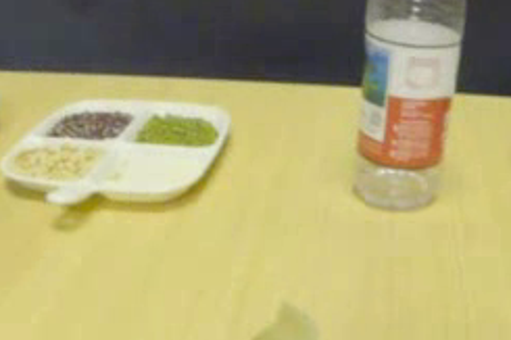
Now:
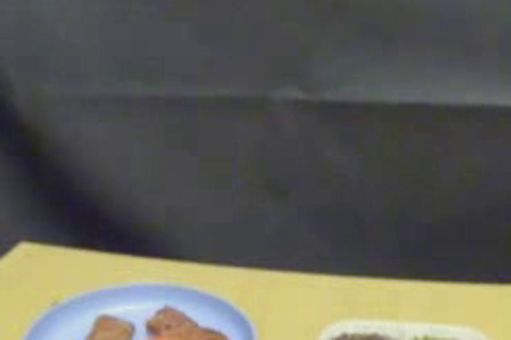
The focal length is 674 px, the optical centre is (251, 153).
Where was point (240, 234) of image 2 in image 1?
[50, 53]
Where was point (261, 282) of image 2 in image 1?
[42, 79]
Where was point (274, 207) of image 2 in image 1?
[78, 23]
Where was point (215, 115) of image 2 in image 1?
out of view
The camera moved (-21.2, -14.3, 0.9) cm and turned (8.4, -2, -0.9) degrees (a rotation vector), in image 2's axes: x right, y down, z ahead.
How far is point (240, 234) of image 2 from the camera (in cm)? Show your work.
Same point in image 1: (50, 53)
Lens distortion: too large to triangulate
Depth by eye ≈ 83.4 cm
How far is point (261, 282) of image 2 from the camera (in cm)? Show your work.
Same point in image 1: (42, 79)
Lens distortion: too large to triangulate
Depth by eye ≈ 70.9 cm
